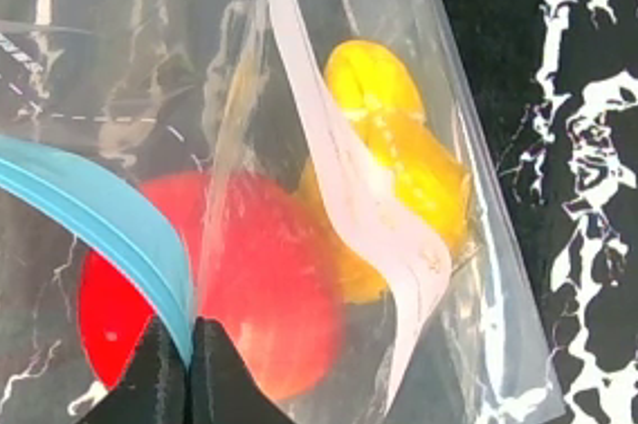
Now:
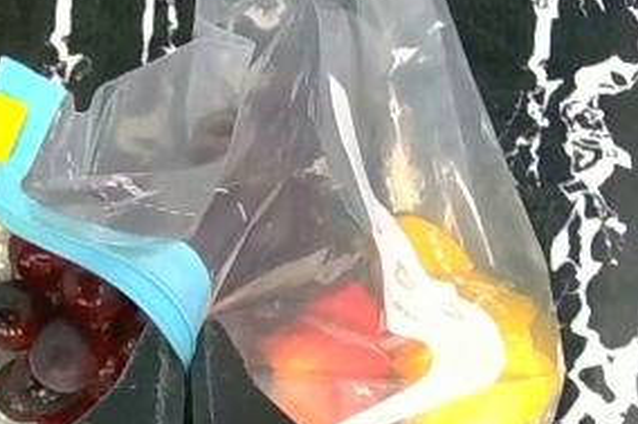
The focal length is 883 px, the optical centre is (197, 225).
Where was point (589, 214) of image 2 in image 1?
[592, 234]
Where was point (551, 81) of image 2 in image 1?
[558, 95]
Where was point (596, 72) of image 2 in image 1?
[605, 88]
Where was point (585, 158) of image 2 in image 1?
[590, 176]
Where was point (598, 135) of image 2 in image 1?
[604, 153]
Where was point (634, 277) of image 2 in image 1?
[634, 299]
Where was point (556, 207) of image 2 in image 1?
[558, 226]
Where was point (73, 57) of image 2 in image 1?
[53, 52]
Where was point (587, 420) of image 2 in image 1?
out of view
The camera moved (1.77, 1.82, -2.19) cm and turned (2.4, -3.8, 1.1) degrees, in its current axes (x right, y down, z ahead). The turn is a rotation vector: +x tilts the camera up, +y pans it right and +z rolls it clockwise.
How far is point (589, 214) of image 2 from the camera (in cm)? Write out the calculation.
Same point in image 1: (592, 234)
Lens distortion: small
Corrected for the turn = (592, 234) rotated by (-2.4, 3.8, -1.1) degrees = (666, 264)
Shift in x = 666 - 589 = 77 px
Pixels from centre = 666 - 197 = 469 px
Depth = (focal length * move right - pixels from centre * move ahead) / shift = (883 * 1.77 - 469 * (-2.19)) / 77 = (1562.91 - (-1027.11)) / 77 = 2590.02 / 77 = 33.6 cm
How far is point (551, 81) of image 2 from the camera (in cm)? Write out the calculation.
Same point in image 1: (558, 95)
Lens distortion: small
Corrected for the turn = (558, 95) rotated by (-2.4, 3.8, -1.1) degrees = (624, 122)
Shift in x = 624 - 551 = 73 px
Pixels from centre = 624 - 197 = 427 px
Depth = (focal length * move right - pixels from centre * move ahead) / shift = (883 * 1.77 - 427 * (-2.19)) / 73 = (1562.91 - (-935.13)) / 73 = 2498.04 / 73 = 34.2 cm
